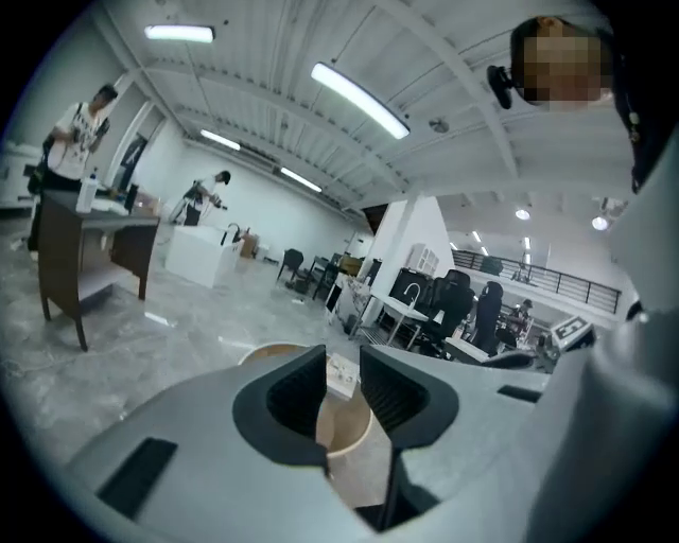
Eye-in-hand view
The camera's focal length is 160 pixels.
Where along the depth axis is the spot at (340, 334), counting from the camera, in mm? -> The spot at (340, 334) sits about 2169 mm away.
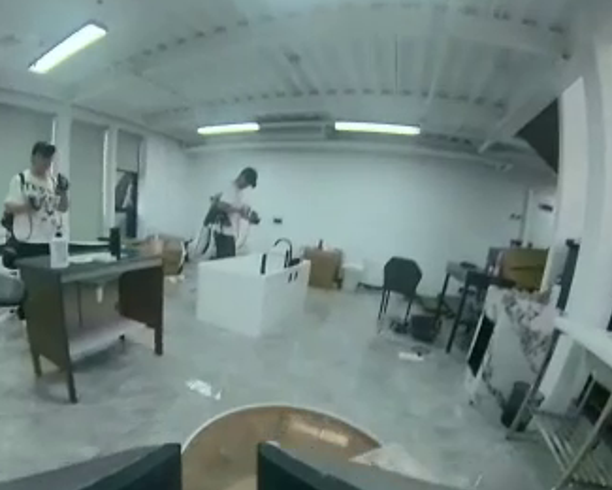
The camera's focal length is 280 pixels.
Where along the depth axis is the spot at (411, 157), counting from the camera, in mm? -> The spot at (411, 157) sits about 4904 mm away.
